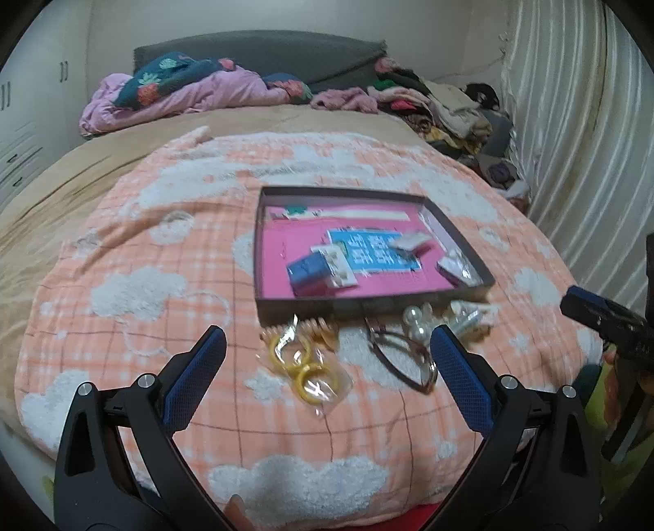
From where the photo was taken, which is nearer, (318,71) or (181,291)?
(181,291)

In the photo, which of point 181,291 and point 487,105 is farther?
point 487,105

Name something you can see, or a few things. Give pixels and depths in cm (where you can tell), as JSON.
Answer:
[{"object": "blanket", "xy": [164, 286], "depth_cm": 25.1}, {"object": "pink floor", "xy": [286, 261]}, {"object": "curtain", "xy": [572, 143]}, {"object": "wristwatch", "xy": [402, 360], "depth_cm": 23.9}]

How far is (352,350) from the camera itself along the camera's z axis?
24.0cm

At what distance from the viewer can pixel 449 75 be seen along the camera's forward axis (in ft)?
5.57

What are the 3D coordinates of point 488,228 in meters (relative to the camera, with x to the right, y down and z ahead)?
(0.355, -0.070, 0.467)

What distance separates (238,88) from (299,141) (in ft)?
2.83

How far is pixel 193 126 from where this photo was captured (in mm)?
859

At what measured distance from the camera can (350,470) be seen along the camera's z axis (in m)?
0.16

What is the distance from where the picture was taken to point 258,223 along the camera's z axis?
31.4cm

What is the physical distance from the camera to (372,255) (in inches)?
13.29

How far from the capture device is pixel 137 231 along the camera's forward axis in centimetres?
30.9

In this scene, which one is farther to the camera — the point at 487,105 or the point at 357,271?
the point at 487,105

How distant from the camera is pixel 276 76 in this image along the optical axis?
1254mm

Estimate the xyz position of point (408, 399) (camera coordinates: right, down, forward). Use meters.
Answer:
(0.078, 0.134, 0.206)

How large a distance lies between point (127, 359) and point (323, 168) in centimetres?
52.3

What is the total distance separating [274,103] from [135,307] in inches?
56.60

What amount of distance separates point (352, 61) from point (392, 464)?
230.3 centimetres
